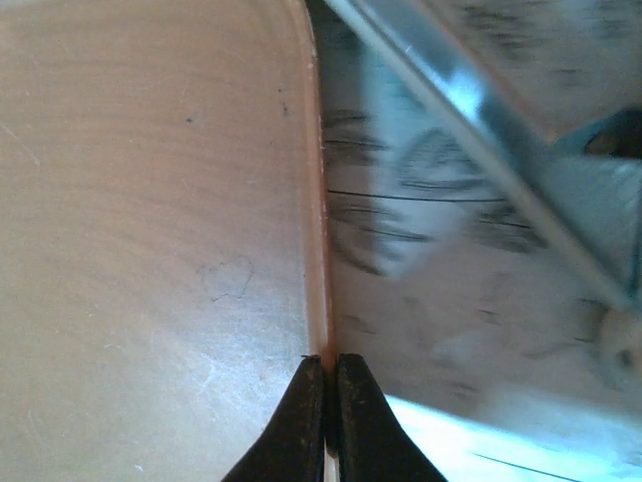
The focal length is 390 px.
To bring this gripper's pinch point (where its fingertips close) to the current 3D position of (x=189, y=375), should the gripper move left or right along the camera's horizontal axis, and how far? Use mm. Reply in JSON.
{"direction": "left", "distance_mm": 42}

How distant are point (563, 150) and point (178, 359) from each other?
113 millimetres

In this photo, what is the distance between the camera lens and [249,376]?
110mm

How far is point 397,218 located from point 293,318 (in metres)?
0.040

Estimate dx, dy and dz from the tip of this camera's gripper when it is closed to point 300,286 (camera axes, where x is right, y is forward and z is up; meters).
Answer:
(-0.008, 0.005, 0.021)

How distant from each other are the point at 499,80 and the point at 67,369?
0.153 meters

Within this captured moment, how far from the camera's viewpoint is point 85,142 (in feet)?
0.388

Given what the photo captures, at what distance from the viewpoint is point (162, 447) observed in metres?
0.122

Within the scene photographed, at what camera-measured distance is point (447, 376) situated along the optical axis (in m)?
0.086

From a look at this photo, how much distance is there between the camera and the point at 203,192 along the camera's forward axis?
0.354 feet

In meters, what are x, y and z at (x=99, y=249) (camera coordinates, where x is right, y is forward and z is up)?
(-0.070, 0.122, -0.002)

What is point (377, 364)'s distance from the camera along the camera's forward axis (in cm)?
9.2

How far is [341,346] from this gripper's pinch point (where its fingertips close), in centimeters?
0.7

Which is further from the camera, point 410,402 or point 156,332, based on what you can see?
point 156,332

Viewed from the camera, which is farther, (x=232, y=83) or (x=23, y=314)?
(x=23, y=314)

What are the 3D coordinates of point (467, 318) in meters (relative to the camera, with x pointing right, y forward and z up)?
(0.031, 0.082, -0.016)

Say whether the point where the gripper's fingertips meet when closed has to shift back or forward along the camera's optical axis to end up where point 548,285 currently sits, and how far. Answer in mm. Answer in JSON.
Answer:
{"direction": "back", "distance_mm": 20}

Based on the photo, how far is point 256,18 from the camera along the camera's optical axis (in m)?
0.099

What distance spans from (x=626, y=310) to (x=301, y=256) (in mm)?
70

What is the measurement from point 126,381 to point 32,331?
1.66 inches

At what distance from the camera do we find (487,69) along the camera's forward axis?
0.238 ft

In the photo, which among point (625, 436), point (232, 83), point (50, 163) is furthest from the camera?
point (50, 163)

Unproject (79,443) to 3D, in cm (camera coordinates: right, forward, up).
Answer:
(-8.3, 13.1, -6.7)

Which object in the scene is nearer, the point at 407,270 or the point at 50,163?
the point at 407,270

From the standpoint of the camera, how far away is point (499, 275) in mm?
79

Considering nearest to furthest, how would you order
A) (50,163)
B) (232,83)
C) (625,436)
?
1. (625,436)
2. (232,83)
3. (50,163)

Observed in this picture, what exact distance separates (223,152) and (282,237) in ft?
0.093
